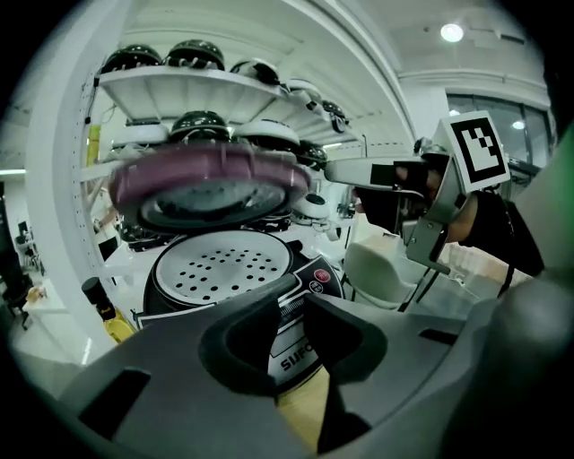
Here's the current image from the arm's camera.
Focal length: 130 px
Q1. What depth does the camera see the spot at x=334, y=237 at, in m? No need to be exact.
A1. 1.06

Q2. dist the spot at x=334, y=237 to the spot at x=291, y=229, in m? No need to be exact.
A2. 0.37

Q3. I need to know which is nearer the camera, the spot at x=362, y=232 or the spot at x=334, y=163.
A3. spot at x=334, y=163

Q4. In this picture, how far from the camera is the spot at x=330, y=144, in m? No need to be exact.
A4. 1.45

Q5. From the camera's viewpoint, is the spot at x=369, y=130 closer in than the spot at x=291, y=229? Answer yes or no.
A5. No.

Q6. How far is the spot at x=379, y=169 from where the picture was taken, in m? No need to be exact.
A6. 0.11

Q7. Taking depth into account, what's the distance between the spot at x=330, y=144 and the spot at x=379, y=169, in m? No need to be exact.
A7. 1.69

